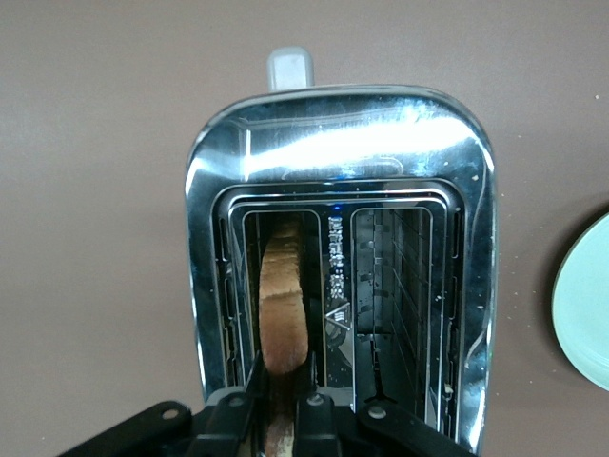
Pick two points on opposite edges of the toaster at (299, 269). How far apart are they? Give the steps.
True size ≈ 14.6 cm
Opposite edges: (190, 269), (496, 269)
Size in the image = 496 - 190 = 306 px
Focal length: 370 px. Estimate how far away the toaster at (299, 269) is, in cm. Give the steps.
Depth = focal length · true size / size in the image = 370 · 14.6 / 306 = 17.7 cm
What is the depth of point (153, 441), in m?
0.100
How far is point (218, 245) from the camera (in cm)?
17.8
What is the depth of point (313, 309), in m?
0.182
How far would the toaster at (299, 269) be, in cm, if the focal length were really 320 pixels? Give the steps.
Depth = focal length · true size / size in the image = 320 · 14.6 / 306 = 15.3 cm
